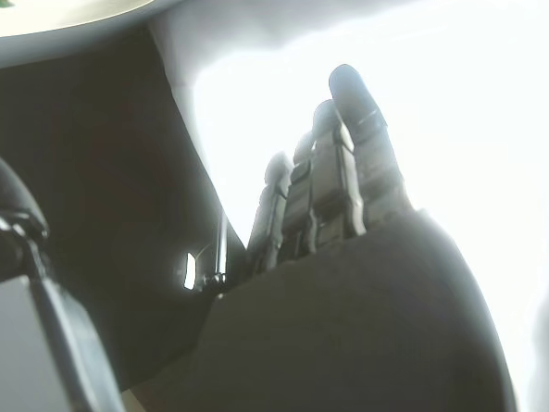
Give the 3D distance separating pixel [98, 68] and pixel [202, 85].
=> 31.5cm
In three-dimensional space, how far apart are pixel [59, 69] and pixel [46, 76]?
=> 3.1cm
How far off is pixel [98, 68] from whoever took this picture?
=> 71.8cm
